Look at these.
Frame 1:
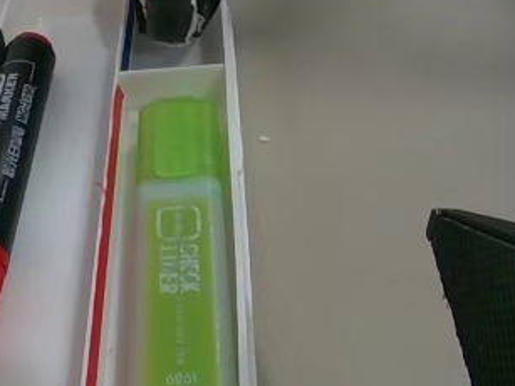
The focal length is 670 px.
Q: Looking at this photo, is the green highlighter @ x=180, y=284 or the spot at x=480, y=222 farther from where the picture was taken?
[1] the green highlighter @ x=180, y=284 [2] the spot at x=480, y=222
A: 1
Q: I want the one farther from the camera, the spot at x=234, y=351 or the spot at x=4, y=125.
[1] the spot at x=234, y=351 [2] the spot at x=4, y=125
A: 2
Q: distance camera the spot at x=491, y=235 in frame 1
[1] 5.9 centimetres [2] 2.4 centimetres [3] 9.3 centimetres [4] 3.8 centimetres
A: 3
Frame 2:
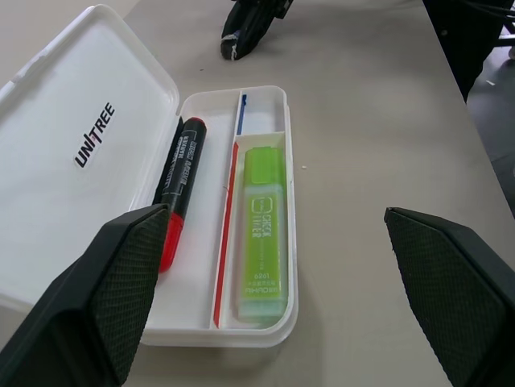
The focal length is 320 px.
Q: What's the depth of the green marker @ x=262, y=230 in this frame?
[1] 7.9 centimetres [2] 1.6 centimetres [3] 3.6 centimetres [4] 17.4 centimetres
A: 4
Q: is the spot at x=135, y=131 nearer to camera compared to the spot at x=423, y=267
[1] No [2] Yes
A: 1
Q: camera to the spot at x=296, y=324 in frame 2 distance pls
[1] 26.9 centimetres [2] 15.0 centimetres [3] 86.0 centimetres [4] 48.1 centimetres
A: 2
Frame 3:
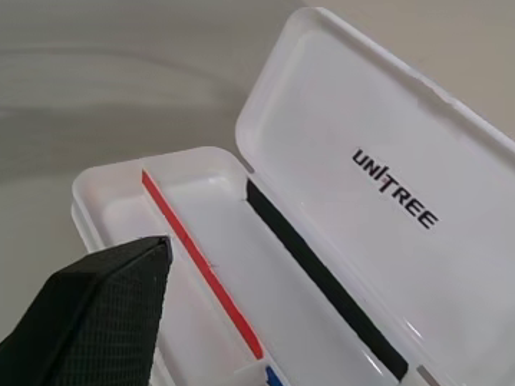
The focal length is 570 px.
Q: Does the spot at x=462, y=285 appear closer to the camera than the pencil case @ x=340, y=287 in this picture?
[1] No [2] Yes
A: 2
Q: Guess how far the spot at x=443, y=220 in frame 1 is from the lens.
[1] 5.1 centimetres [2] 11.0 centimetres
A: 2
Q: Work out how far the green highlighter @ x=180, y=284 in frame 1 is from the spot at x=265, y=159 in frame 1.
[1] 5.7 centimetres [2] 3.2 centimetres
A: 1
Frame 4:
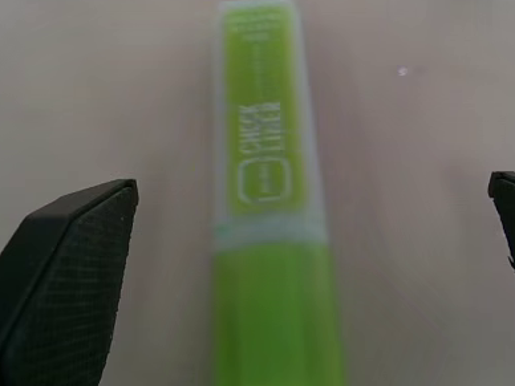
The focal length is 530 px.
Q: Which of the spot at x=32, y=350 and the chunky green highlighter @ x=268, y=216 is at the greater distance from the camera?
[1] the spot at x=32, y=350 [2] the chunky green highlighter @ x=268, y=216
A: 2
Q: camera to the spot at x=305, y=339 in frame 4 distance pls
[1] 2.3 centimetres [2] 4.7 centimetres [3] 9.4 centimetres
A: 3
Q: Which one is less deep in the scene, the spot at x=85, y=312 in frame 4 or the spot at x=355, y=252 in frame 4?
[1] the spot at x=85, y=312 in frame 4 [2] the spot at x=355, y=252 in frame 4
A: 1
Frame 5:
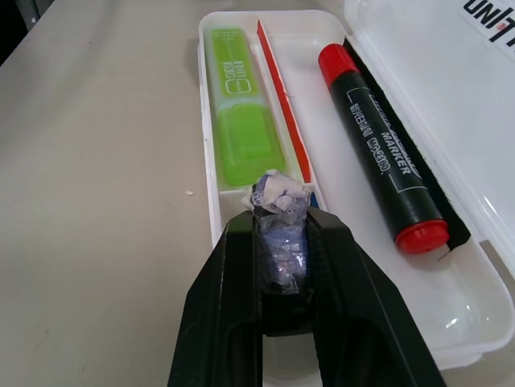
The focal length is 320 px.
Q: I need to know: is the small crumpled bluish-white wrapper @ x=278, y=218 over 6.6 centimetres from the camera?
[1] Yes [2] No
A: 1
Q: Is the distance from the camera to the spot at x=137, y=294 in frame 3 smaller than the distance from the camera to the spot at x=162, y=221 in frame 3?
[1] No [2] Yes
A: 2
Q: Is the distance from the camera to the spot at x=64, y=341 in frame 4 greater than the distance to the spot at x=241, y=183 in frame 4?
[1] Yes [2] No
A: 2
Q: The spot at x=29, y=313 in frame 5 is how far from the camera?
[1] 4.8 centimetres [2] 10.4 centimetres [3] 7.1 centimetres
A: 2
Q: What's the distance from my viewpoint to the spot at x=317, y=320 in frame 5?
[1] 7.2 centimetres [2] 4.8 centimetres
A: 1
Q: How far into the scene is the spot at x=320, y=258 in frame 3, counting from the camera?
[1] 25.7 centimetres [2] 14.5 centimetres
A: 1
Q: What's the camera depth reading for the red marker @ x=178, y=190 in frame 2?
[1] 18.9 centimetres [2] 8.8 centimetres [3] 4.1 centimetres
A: 1
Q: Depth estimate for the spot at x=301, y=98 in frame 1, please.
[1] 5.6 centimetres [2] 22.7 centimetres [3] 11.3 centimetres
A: 2
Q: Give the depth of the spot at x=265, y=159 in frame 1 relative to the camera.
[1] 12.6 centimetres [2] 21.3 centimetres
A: 2
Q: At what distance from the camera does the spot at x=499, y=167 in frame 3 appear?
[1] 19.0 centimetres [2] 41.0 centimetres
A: 1
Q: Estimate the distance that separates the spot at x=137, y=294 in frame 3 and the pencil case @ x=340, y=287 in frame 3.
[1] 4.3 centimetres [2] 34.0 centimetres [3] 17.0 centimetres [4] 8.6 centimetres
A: 3
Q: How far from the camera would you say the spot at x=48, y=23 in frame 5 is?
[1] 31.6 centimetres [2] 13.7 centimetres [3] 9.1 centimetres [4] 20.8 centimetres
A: 4
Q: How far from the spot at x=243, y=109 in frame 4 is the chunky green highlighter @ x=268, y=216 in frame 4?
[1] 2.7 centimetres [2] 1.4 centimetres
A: 1
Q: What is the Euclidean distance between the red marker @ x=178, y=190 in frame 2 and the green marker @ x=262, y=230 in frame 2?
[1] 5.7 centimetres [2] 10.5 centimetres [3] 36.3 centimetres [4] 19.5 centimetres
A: 1
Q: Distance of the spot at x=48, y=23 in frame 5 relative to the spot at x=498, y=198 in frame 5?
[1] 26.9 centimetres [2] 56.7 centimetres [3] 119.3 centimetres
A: 1
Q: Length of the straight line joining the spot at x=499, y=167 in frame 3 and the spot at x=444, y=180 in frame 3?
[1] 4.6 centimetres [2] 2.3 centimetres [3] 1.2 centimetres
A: 2
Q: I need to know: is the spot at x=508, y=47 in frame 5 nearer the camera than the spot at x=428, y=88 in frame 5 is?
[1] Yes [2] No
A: 1
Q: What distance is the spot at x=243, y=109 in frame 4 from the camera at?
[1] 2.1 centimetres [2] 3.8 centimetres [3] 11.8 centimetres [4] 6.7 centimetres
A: 3
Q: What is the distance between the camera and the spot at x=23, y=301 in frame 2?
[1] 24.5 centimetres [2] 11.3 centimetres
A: 2
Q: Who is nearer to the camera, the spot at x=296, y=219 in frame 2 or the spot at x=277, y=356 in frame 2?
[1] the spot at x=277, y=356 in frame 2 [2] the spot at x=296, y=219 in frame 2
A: 1
